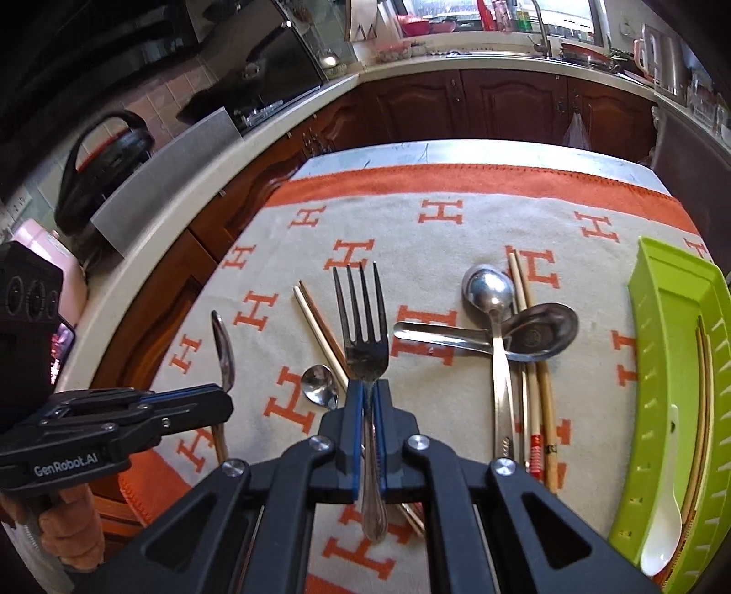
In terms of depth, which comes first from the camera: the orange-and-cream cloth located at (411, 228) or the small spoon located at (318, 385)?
Looks like the small spoon.
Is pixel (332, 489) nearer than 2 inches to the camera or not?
Nope
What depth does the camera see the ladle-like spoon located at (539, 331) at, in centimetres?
Roughly 15 centimetres.
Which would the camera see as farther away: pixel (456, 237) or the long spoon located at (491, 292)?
Pixel (456, 237) lies farther out.
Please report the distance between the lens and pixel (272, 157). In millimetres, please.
Pixel (272, 157) sits about 505 millimetres away.
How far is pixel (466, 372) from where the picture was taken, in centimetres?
18 centimetres or so.
